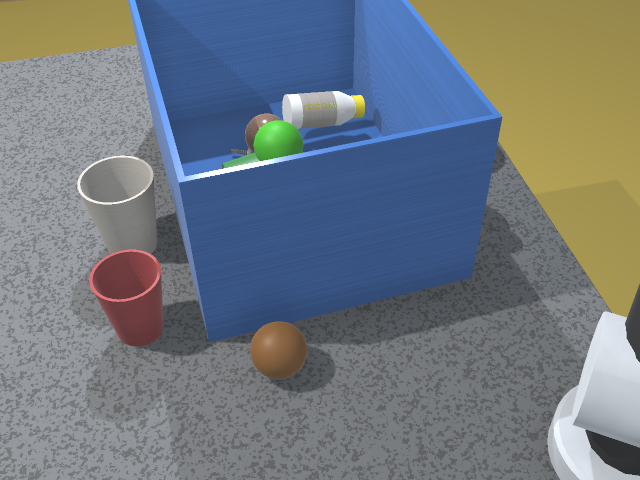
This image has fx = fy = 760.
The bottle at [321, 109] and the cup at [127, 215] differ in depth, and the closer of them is the cup.
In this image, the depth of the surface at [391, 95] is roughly 96 cm.
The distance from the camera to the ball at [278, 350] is 72 cm.
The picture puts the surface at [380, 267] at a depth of 79 cm.
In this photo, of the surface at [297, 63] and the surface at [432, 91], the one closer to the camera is the surface at [432, 91].
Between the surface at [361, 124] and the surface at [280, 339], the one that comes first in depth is the surface at [280, 339].
